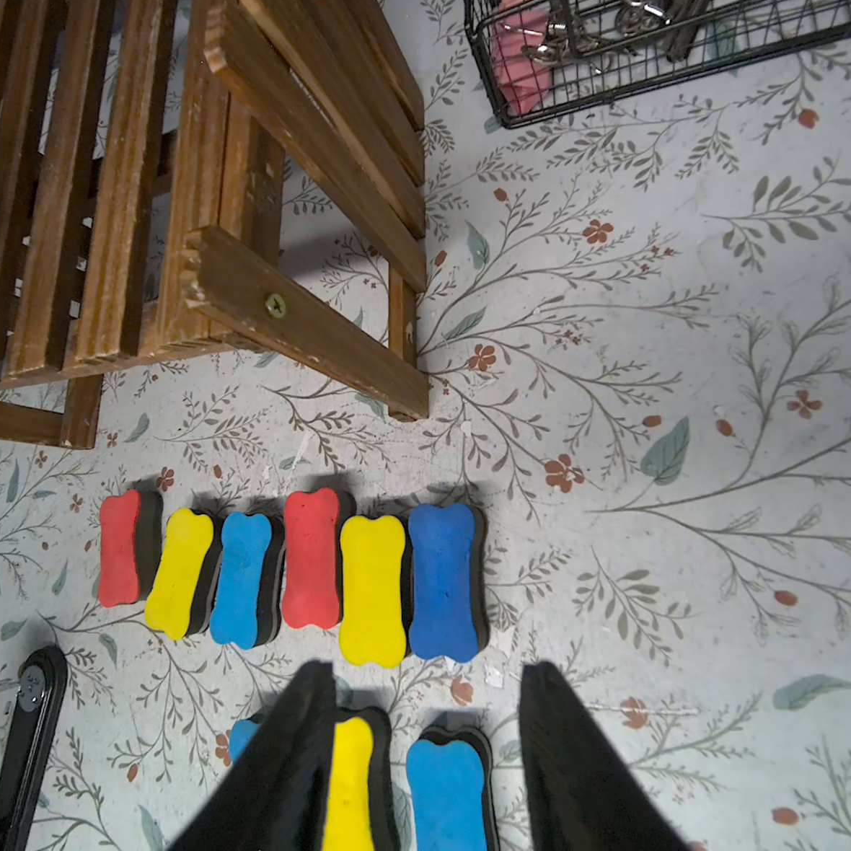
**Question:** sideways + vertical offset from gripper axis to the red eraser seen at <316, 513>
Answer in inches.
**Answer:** Go 2.7 in left and 3.4 in down.

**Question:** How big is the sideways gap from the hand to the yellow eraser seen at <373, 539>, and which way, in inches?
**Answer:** 1.3 in left.

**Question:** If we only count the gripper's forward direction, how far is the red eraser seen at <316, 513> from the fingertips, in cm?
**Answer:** Still 16.2 cm.

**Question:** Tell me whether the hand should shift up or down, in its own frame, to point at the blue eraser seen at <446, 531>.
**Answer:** You'd move down.

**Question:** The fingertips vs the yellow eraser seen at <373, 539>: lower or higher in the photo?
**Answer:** In the photo, the fingertips appear lower than the yellow eraser seen at <373, 539>.

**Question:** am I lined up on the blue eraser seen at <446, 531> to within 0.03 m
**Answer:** No.

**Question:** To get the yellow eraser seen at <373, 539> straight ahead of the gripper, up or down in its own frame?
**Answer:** The gripper should go down.

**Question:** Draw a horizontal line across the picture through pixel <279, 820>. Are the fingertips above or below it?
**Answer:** In the picture, the fingertips are above pixel <279, 820>.

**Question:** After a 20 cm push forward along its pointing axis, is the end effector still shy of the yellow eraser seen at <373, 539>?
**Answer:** No.

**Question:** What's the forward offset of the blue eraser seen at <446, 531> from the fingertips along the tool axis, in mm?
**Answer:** About 133 mm along the axis.

